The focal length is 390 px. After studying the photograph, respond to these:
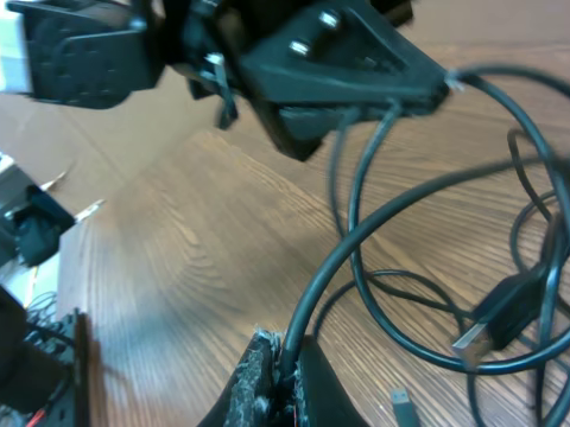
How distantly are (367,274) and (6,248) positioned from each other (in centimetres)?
418.4

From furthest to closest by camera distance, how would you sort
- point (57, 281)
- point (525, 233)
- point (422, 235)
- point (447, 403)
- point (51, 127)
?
point (51, 127) → point (57, 281) → point (422, 235) → point (525, 233) → point (447, 403)

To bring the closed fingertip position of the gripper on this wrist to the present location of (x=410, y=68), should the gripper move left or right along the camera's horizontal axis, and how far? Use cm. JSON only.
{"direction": "right", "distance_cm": 4.8}

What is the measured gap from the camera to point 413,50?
157 millimetres

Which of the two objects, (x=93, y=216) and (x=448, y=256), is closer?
(x=448, y=256)

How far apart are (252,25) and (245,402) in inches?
6.60

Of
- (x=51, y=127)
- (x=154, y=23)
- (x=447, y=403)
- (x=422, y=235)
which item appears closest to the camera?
(x=154, y=23)

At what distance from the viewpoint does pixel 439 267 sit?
1.134 ft

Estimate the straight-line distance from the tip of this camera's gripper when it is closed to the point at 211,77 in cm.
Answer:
18.5

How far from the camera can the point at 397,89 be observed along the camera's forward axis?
149 millimetres

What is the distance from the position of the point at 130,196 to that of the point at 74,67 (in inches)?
26.96

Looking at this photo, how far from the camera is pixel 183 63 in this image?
9.87 inches

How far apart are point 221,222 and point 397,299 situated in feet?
1.073

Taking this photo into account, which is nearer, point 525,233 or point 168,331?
point 525,233

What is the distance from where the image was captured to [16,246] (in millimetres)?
3617

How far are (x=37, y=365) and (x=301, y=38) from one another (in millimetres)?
446

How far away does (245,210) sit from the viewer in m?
0.584

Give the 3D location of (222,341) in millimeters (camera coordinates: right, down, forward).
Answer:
(-66, 136, 413)

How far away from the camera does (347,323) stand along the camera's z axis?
1.154 ft

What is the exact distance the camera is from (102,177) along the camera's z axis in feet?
3.084

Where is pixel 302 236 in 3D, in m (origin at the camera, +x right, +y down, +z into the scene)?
(0.022, 0.028, 0.473)

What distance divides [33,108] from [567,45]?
96.1 cm

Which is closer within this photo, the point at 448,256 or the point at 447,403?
the point at 447,403

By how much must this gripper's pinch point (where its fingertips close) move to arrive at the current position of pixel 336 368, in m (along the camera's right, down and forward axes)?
(0.042, 0.097, 0.230)

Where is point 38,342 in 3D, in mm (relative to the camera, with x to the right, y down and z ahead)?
(-330, 173, 522)

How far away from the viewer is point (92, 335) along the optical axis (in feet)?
1.798

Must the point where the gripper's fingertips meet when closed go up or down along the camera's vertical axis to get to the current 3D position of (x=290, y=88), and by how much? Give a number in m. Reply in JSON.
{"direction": "up", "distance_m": 0.090}
